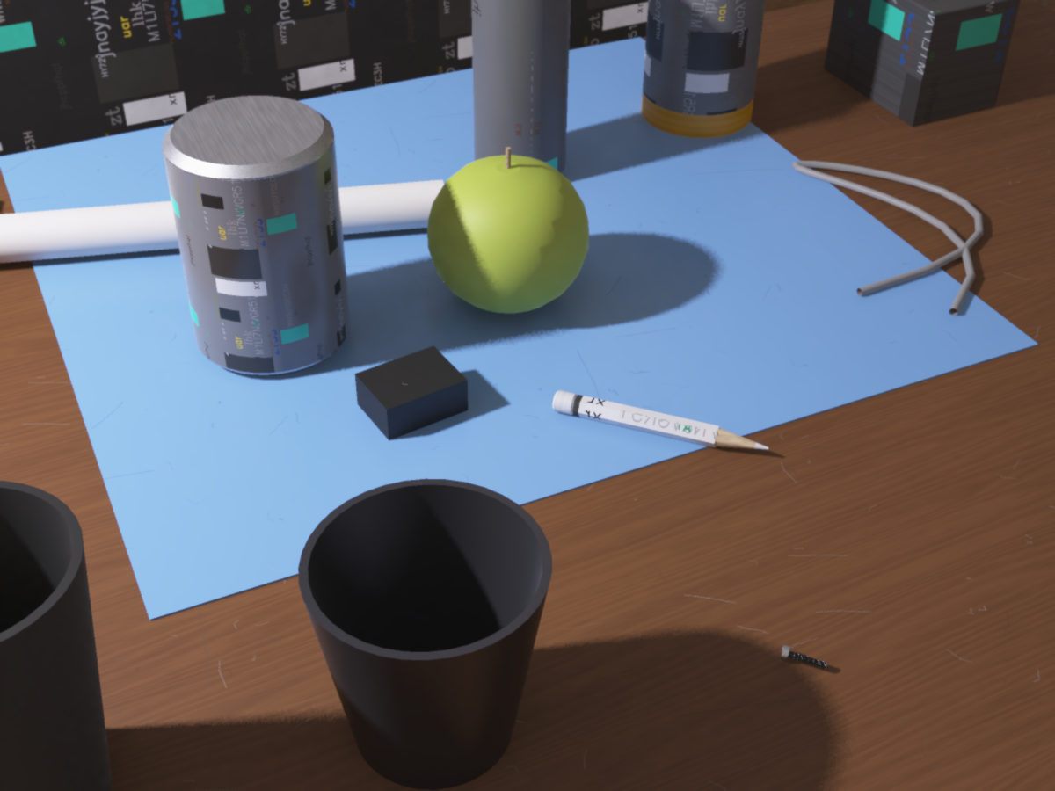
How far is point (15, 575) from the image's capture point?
0.427 metres

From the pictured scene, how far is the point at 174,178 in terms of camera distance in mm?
575

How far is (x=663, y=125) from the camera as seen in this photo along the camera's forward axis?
0.825 meters

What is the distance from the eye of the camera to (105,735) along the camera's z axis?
0.436 m

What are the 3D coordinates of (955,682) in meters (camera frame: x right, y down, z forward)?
(0.155, 0.104, 0.490)

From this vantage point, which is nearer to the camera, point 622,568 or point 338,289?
point 622,568

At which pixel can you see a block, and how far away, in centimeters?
(411, 392), 59.2 centimeters

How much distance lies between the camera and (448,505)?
0.457m

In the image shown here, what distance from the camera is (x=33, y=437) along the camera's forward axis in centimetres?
59.4

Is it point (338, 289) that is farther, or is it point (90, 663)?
point (338, 289)

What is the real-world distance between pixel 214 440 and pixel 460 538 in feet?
0.572

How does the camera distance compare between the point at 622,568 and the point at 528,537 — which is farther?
the point at 622,568

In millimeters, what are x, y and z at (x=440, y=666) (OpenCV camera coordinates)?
(-26, 80, 397)

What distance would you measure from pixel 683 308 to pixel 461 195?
0.128 metres

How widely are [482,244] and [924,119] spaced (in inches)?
14.03

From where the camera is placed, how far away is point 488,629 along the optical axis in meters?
0.474

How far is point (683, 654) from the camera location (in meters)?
0.499

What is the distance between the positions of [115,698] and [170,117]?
80.2 centimetres
